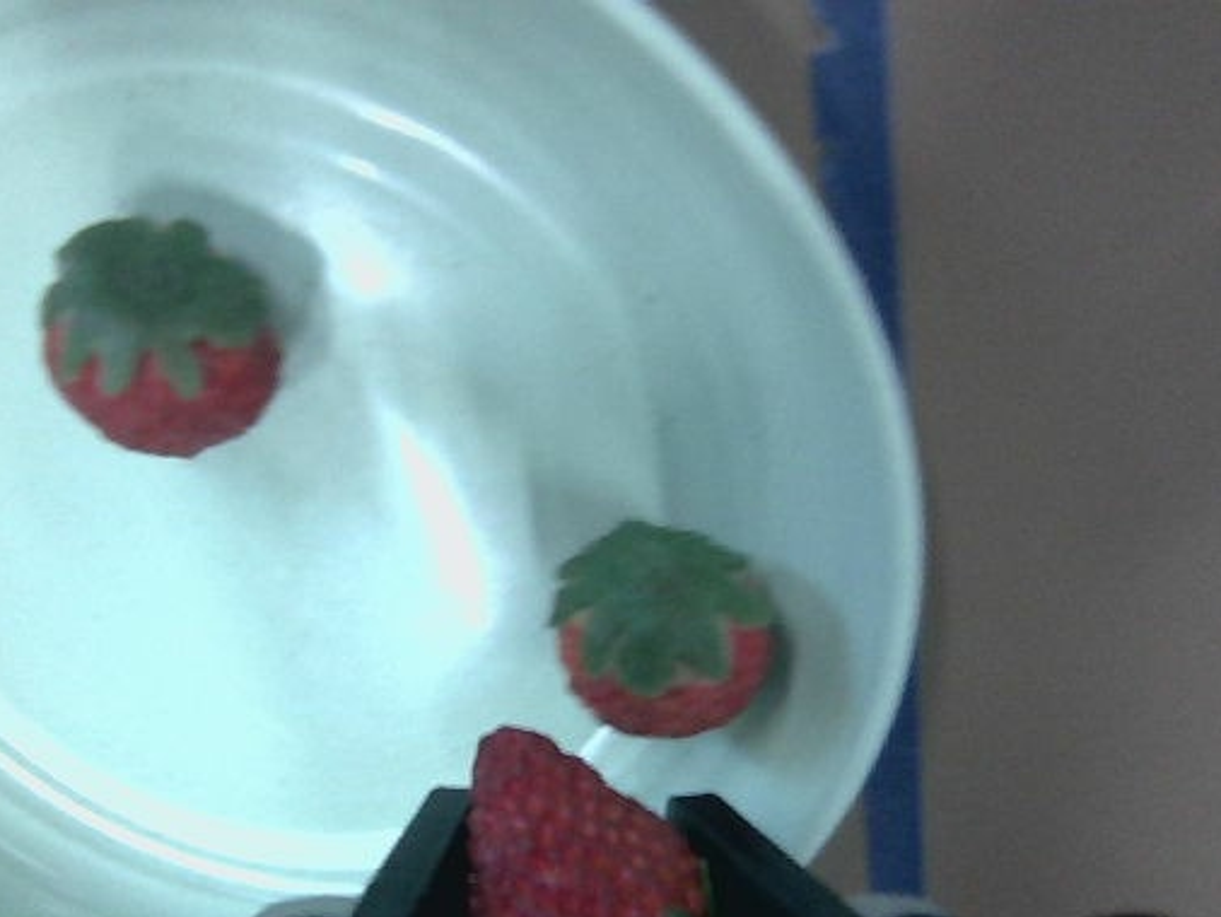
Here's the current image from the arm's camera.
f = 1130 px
Prompt: Along the camera's axes, how far is it from the strawberry near <158, 336> to the plate near <83, 681> in each of left/right, up/down and forward/back?
A) left 1.2 in, down 2.0 in, forward 2.3 in
B) right 1.2 in, up 2.0 in, forward 2.3 in
C) left 1.2 in, up 2.0 in, forward 2.3 in
D) right 1.2 in, down 2.0 in, forward 2.3 in
Response: A

Prompt: Would you say the strawberry near <158, 336> is narrower than 2 in?
A) Yes
B) No
Response: A

